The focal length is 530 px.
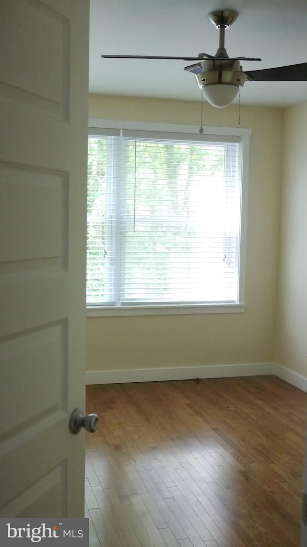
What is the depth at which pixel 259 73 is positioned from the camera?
9.16ft

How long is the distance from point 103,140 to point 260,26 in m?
2.19

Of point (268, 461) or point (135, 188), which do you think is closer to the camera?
point (268, 461)

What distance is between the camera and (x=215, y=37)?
3.28 m

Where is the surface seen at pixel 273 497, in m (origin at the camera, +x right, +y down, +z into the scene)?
(0.68, 1.26, 2.99)

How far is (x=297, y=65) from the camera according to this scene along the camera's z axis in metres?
2.60

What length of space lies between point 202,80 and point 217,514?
2283 mm

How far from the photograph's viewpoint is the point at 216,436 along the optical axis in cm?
388

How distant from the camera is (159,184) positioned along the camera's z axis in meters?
5.12

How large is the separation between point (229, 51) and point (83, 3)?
7.99 feet

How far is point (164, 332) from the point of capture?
17.1 feet

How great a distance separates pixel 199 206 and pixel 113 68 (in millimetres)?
1698

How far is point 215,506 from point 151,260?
2.69 metres

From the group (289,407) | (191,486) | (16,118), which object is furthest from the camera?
(289,407)

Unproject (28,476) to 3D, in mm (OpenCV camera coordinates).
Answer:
(-289, 466, 1221)

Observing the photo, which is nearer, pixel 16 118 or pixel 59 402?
pixel 16 118

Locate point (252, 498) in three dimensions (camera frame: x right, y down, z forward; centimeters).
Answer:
(55, 126, 297)

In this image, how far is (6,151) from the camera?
42.8 inches

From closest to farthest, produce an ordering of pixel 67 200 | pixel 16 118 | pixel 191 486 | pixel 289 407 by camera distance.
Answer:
1. pixel 16 118
2. pixel 67 200
3. pixel 191 486
4. pixel 289 407

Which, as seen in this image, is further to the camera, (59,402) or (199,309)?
(199,309)

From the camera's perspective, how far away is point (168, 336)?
206 inches

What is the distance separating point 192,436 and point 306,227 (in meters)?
2.27

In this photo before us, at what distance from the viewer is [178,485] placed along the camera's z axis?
10.2ft
